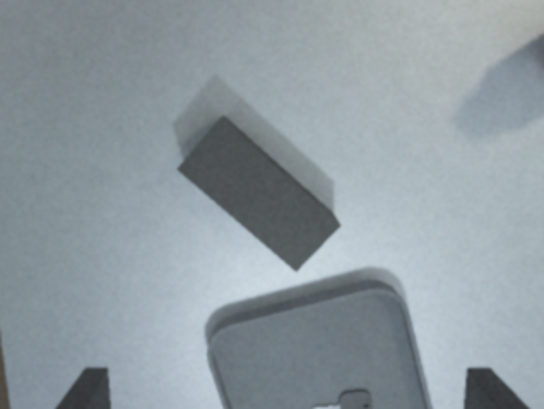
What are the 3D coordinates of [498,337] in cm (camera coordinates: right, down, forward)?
(16.3, 9.7, 41.4)

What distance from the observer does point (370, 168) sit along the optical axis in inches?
15.24

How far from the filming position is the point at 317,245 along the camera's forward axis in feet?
1.180

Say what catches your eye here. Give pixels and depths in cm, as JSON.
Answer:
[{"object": "block", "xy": [259, 194], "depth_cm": 35.2}, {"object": "key", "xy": [349, 406], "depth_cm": 41.6}]

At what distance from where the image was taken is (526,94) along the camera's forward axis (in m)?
0.380

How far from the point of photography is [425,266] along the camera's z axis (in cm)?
40.2

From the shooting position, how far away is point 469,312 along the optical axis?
0.410 metres

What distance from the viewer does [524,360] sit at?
41.8 cm

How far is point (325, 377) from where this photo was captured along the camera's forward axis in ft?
1.360

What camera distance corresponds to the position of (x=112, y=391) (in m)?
0.416
